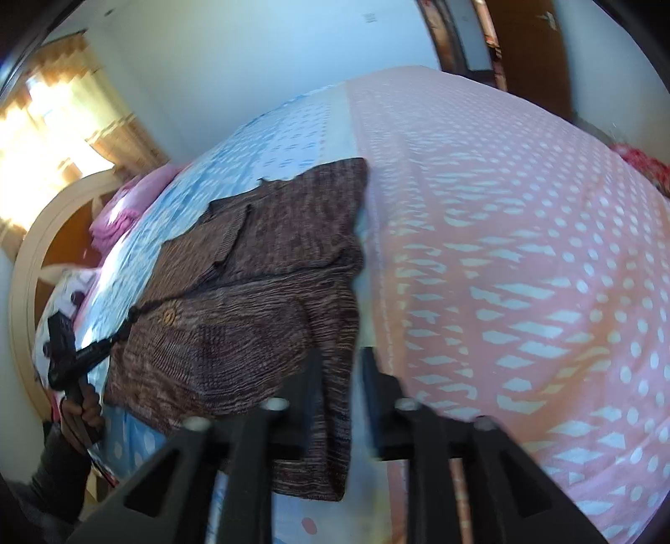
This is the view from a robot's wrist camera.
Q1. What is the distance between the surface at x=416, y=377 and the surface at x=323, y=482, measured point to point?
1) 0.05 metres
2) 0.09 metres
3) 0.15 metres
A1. 2) 0.09 metres

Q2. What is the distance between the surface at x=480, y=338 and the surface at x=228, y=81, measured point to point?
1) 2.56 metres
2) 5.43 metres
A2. 1) 2.56 metres

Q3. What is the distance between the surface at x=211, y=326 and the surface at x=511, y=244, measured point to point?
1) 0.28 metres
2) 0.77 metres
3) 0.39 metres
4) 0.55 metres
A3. 1) 0.28 metres

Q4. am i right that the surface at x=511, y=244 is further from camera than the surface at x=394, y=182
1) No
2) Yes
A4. 1) No

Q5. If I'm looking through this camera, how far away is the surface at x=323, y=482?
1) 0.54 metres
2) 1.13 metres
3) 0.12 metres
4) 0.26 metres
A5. 3) 0.12 metres

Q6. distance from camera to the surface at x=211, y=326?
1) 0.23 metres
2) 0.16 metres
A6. 1) 0.23 metres

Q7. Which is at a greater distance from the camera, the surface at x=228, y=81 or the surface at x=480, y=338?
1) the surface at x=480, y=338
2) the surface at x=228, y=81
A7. 2) the surface at x=228, y=81

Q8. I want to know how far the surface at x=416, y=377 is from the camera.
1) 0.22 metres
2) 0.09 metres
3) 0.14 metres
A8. 3) 0.14 metres

